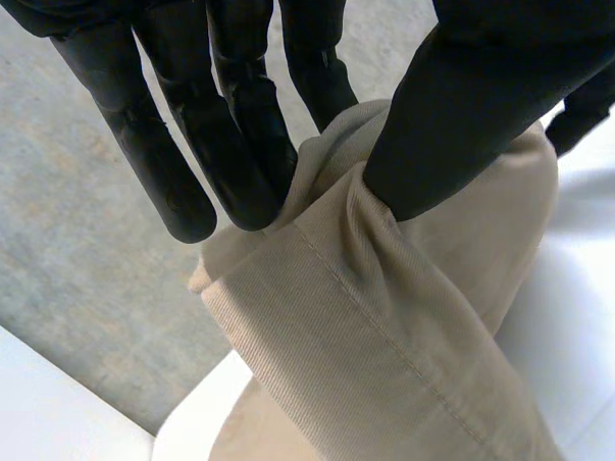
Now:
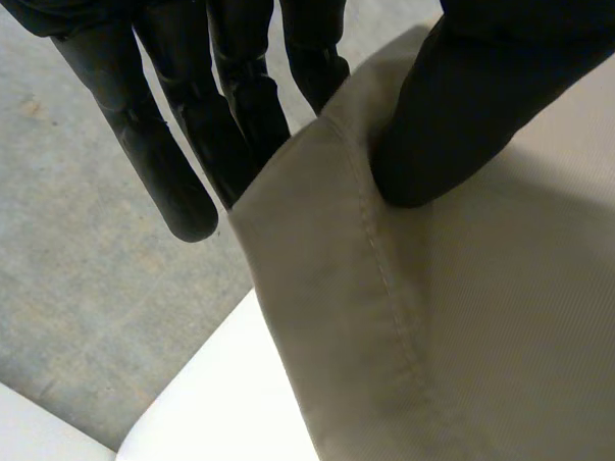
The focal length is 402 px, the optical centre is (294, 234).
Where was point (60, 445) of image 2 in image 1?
[113, 428]
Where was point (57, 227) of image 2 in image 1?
[115, 249]
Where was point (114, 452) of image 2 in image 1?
[153, 436]
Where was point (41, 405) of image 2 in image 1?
[96, 393]
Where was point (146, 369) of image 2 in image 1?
[182, 369]
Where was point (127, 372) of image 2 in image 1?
[166, 371]
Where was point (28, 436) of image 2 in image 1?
[89, 419]
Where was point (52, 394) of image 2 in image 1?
[105, 385]
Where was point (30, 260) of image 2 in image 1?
[92, 275]
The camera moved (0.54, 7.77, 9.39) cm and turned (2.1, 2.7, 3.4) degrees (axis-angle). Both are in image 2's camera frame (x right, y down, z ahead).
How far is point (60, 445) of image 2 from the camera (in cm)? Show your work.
Same point in image 1: (113, 428)
Lens distortion: small
With the camera's turn undone = (113, 428) rotated by (-2.1, -2.7, -3.4) degrees = (99, 463)
Disparity in x = 99 − 60 = 39 px
Pixels from centre = 99 − 294 = -195 px
Depth = (focal length × move right − pixels from centre × move ahead) / disparity = (402 × 0.54 − (-195) × 9.39) / 39 = (217.08 − (-1831.05)) / 39 = 2048.13 / 39 = 52.5 cm
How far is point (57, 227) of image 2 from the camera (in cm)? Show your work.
Same point in image 1: (115, 249)
Lens distortion: small
With the camera's turn undone = (115, 249) rotated by (-2.1, -2.7, -3.4) degrees = (93, 276)
Disparity in y = 276 − 227 = 49 px
Pixels from centre = 276 − 234 = 42 px
Depth = (focal length × move down − pixels from centre × move ahead) / disparity = (402 × 7.77 − 42 × 9.39) / 49 = (3123.54 − 394.38) / 49 = 2729.16 / 49 = 55.7 cm
